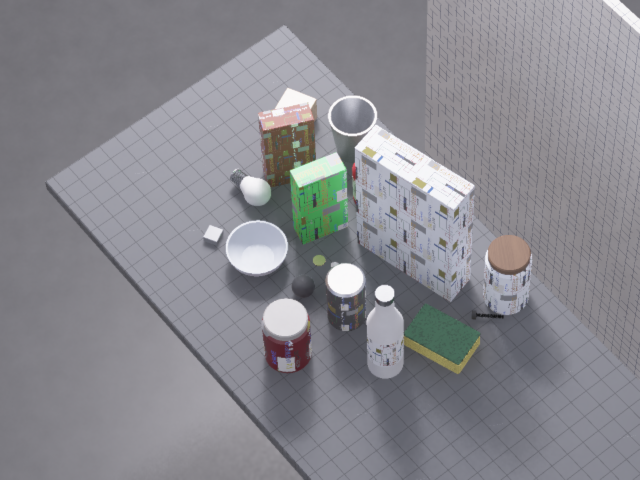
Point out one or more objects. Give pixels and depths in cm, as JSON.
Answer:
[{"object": "box", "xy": [414, 212], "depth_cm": 385.0}, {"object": "bottle", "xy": [385, 335], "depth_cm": 381.2}]

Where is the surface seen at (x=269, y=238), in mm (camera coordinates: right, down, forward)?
(-87, -3, 4067)

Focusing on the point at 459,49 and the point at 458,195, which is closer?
the point at 458,195

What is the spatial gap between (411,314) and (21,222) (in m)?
1.442

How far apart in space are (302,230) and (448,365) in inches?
13.76

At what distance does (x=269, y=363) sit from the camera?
393.8 cm

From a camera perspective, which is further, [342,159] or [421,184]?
[342,159]

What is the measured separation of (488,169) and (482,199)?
0.431ft

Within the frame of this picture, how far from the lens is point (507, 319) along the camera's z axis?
3986 mm

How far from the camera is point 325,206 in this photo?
4.003 m

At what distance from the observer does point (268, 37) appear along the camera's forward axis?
4.309 metres

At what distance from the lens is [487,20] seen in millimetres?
4467

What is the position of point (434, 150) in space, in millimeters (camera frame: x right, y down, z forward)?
(245, -192, 5047)

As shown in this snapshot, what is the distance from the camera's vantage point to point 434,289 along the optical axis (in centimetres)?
401.0

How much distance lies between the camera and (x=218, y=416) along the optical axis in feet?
16.117

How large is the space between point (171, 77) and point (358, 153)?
5.284ft

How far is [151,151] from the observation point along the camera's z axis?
418.5 centimetres

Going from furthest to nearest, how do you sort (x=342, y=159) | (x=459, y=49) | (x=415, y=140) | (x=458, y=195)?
(x=415, y=140) → (x=459, y=49) → (x=342, y=159) → (x=458, y=195)
